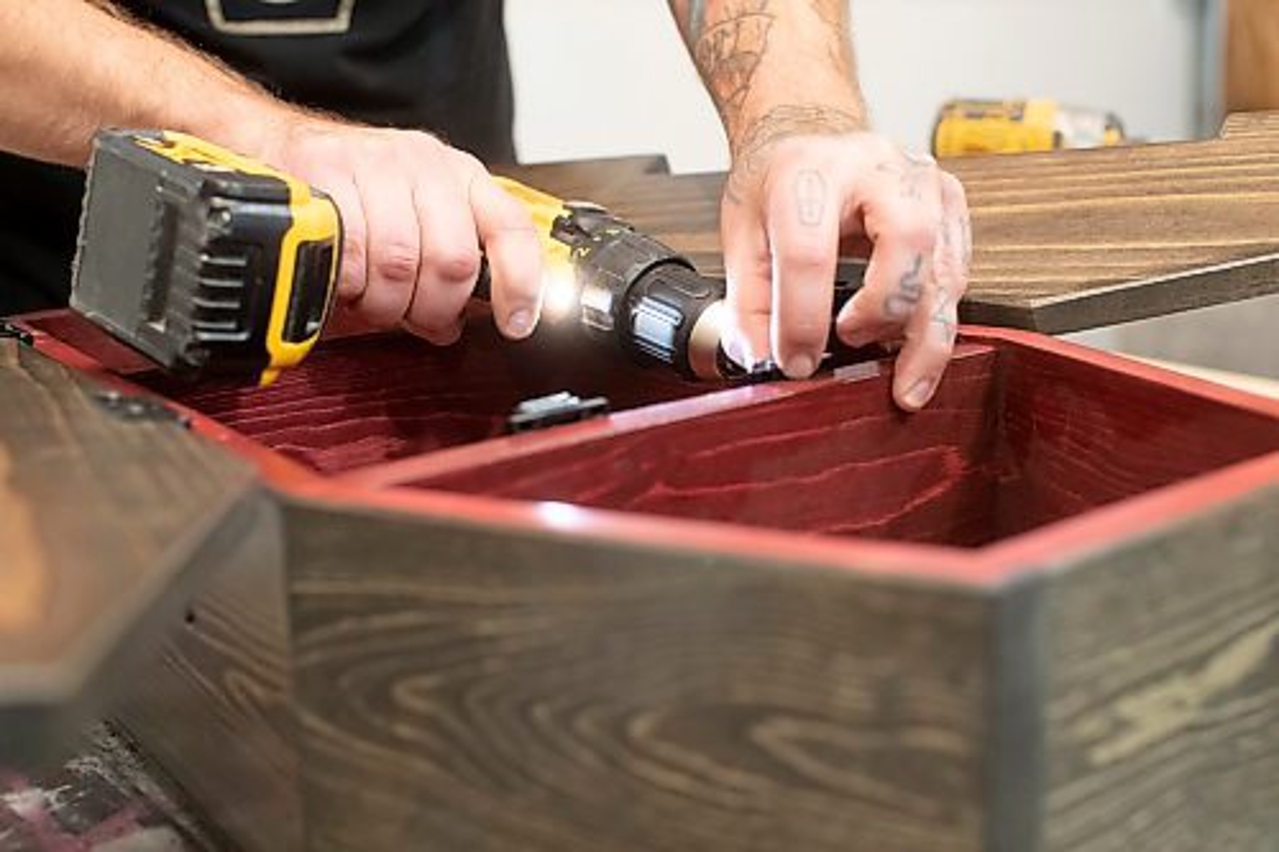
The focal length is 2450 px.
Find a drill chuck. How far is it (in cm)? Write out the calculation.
Location: (643, 295)
Opposite edges: (566, 218), (722, 374)
Apparent size = √((722 − 566)² + (374 − 218)²) = 221 px
Physical size ≈ 8.3 cm
Distance = focal length × physical size / apparent size = 2450 × 8.3 / 221 = 92.0 cm
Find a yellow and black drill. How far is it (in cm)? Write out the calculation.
Location: (282, 254)
Opposite edges: (83, 239), (722, 305)
Apparent size = √((722 − 83)² + (305 − 239)²) = 642 px
Physical size ≈ 21.7 cm
Distance = focal length × physical size / apparent size = 2450 × 21.7 / 642 = 82.8 cm
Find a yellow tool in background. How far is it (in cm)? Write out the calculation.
Location: (1021, 126)
Opposite edges: (934, 126), (1121, 126)
Apparent size = 1121 − 934 = 187 px
Physical size ≈ 11.0 cm
Distance = focal length × physical size / apparent size = 2450 × 11.0 / 187 = 144.1 cm
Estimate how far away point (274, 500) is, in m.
0.739
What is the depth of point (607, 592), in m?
0.698
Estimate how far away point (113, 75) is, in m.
0.965
